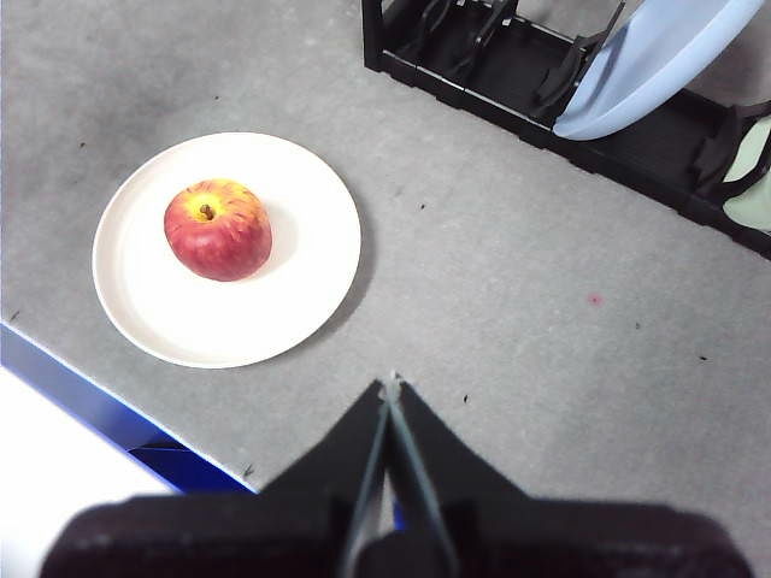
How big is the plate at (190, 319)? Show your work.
Physical span ~ 20.5 cm
Edges: (93, 249), (359, 249)
Span in pixels = 359 - 93 = 266 px
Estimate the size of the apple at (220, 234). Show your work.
Physical span ~ 7.1 cm
Edges: (196, 184), (242, 277)
Span in pixels = sqrt((242 - 196)**2 + (277 - 184)**2) = 104 px
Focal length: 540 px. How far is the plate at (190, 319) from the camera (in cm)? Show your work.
Depth = focal length * physical span / span in pixels = 540 * 20.5 / 266 = 41.6 cm
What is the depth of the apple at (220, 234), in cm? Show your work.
Depth = focal length * physical span / span in pixels = 540 * 7.1 / 104 = 36.9 cm
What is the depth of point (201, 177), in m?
0.461
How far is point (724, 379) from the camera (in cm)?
41.3
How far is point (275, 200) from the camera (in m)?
0.456
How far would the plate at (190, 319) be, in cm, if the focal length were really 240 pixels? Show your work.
Depth = focal length * physical span / span in pixels = 240 * 20.5 / 266 = 18.5 cm
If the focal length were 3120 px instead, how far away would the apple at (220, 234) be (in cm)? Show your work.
Depth = focal length * physical span / span in pixels = 3120 * 7.1 / 104 = 213.0 cm
